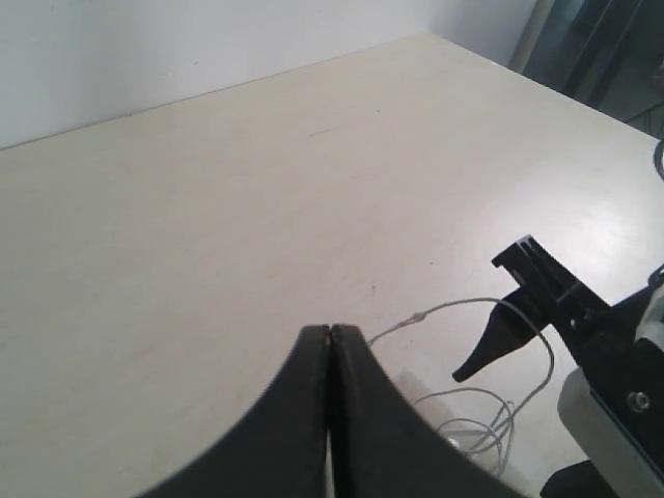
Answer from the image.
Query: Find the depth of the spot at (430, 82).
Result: Roughly 80 cm.
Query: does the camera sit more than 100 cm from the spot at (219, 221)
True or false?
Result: false
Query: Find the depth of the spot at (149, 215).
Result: Roughly 46 cm.
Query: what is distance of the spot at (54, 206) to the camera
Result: It's about 45 cm away.
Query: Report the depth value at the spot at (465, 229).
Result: I'd estimate 53 cm.
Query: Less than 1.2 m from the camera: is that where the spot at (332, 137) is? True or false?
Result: true
